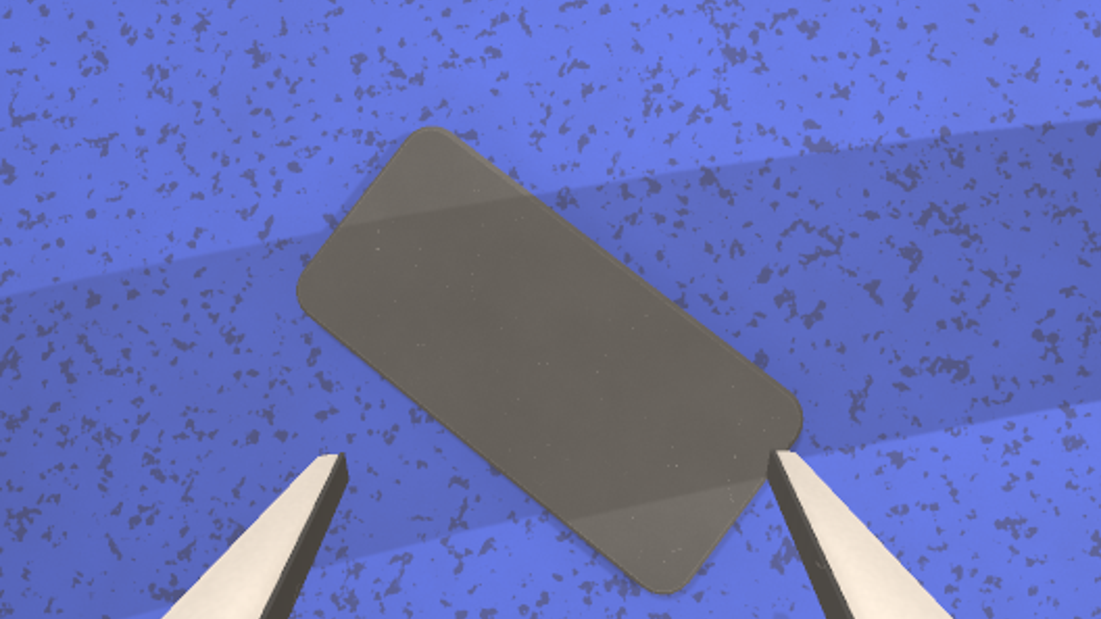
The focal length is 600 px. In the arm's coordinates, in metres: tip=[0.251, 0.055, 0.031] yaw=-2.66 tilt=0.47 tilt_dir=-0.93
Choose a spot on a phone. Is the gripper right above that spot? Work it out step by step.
Phone: at (549, 359)
Spot straight below the gripper: (585, 372)
Offset right in the picture: about -0.012 m
Offset up in the picture: about 0.004 m
Picture right, in the arm's axes = (cos(yaw), sin(yaw)) = (cos(-2.66), sin(-2.66)) = (-0.886, -0.463)
Picture up, in the arm's axes = (-sin(yaw), cos(yaw)) = (0.463, -0.886)
Move = offset right * picture right + offset up * picture up = -0.012 * (-0.886, -0.463) + 0.004 * (0.463, -0.886) = (0.012, 0.002) m
New position = tip + move = (0.251, 0.055) + (0.012, 0.002) = (0.263, 0.057) m
Distance to move = sqrt(0.012^2 + 0.002^2) = 0.012 m
Lined up (within 0.02 m)? 0.012 < 0.02, so yes
